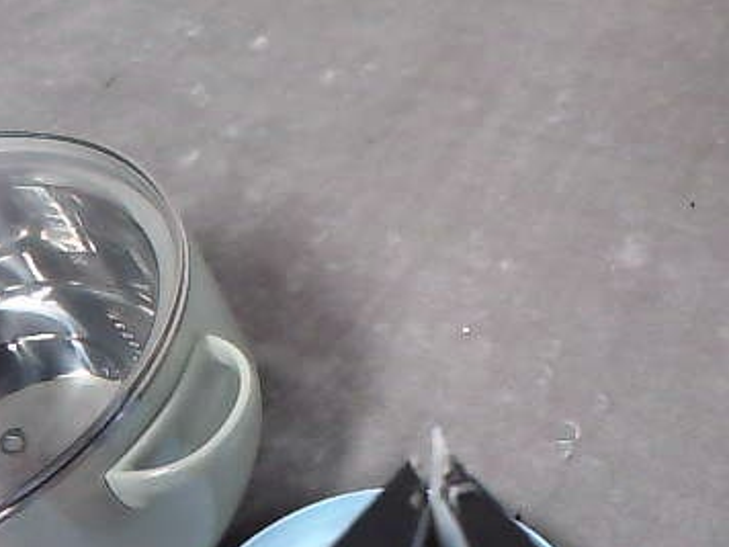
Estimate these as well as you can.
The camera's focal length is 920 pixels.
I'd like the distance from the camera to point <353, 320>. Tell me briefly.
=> In this image, the depth of point <353, 320> is roughly 53.7 cm.
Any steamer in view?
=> yes
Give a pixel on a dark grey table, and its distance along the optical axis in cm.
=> <684, 164>, 57.7 cm
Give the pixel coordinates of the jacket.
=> I don't see any jacket in this image.
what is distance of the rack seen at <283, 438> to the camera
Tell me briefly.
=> I can't find the rack in this picture.
